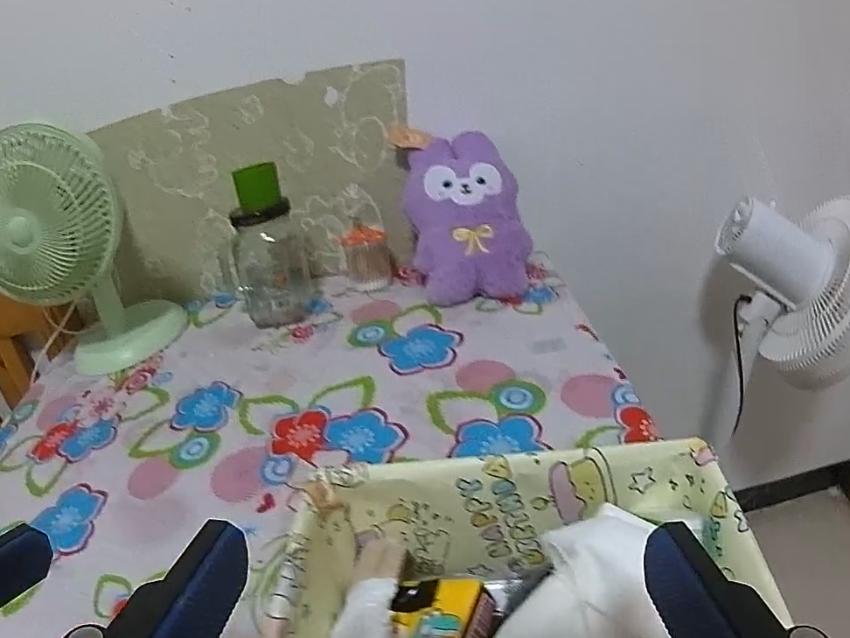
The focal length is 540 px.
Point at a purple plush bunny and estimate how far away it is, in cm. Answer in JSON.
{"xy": [460, 189], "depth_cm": 60.0}
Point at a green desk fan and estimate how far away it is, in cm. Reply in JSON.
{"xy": [38, 200], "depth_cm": 41.6}
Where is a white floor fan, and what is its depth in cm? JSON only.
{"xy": [830, 276], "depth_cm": 57.2}
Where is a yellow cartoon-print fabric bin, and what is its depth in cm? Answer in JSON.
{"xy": [465, 516], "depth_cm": 26.1}
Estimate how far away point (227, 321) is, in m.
0.656
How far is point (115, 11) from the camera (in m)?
0.495
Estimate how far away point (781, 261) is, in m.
0.591
